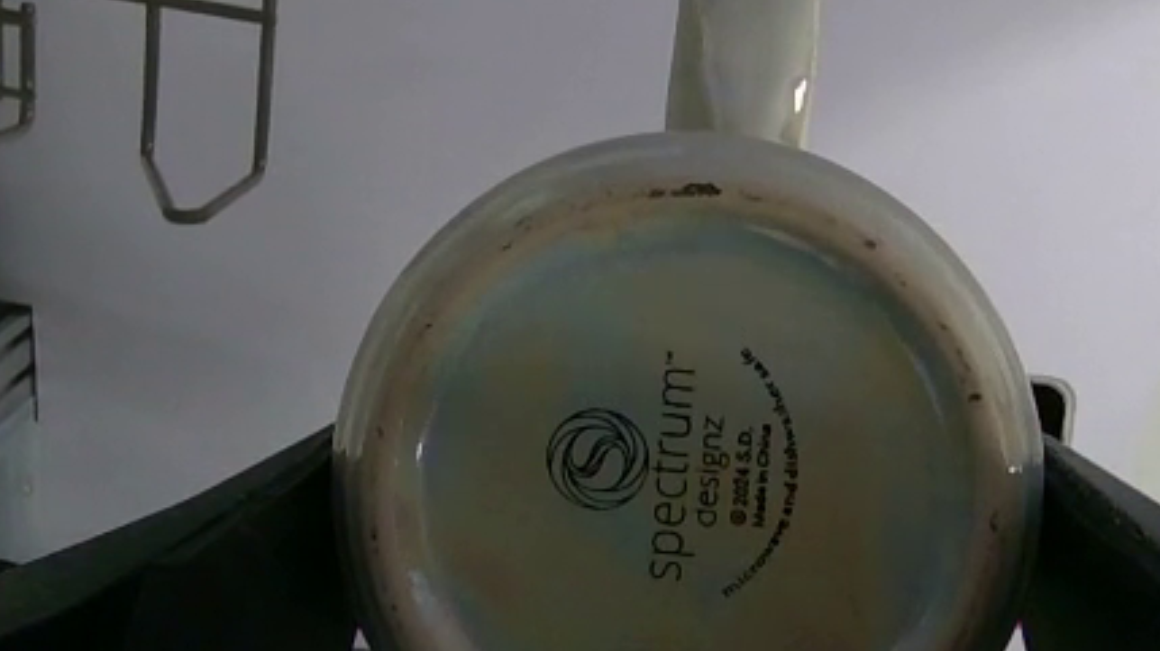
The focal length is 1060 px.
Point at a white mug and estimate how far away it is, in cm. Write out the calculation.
Pixel: (690, 438)
Edge pixels: (350, 564), (960, 266)
Size in pixels = √((960 - 350)² + (564 - 266)²) = 679 px
Physical size ≈ 7.5 cm
Distance = focal length · physical size / size in pixels = 1060 · 7.5 / 679 = 11.7 cm
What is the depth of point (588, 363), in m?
0.113
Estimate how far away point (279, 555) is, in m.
0.113
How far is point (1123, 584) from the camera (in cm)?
10.3
